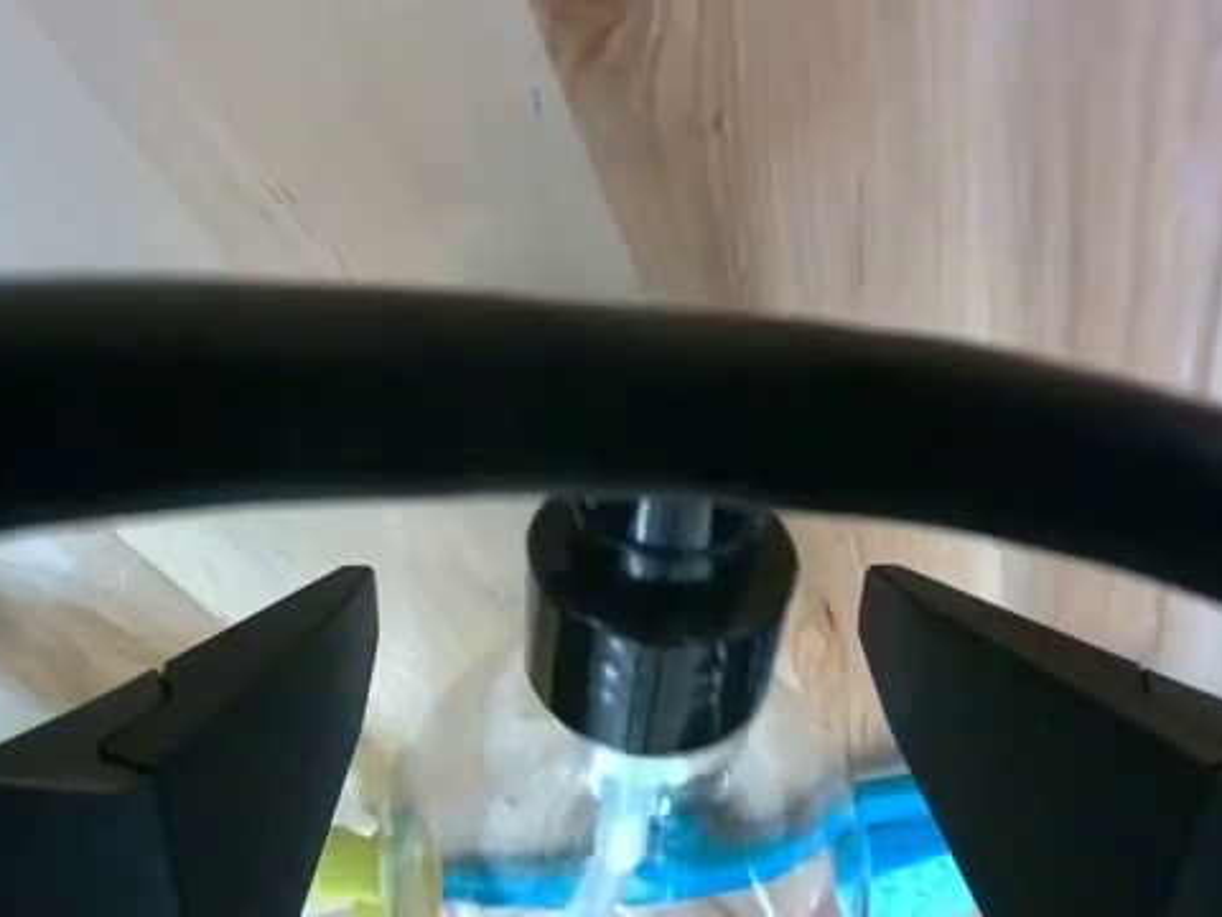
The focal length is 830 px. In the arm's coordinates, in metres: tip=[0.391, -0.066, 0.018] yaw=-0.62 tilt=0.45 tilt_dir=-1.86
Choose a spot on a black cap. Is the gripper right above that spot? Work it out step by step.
Black cap: pixel (650, 645)
Spot straight below the gripper: (626, 610)
Offset right in the image ≈ -0.002 m
Offset up in the image ≈ 0.017 m (measured parallel to the ground, though from here the point appears below the landing spot)
Image right, in the arm's axes = (cos(yaw), sin(yaw)) = (cos(-0.62), sin(-0.62)) = (0.814, -0.581)
Image up, in the arm's axes = (-sin(yaw), cos(yaw)) = (0.581, 0.814)
Move = offset right × image right + offset up × image up = -0.002 × (0.814, -0.581) + 0.017 × (0.581, 0.814) = (0.008, 0.015) m
Goal = tip + move = (0.391, -0.066) + (0.008, 0.015) = (0.399, -0.051) m
Distance to move = √(0.008² + 0.015²) = 0.017 m
Lined up (within 0.02 m)? 0.017 < 0.02, so yes
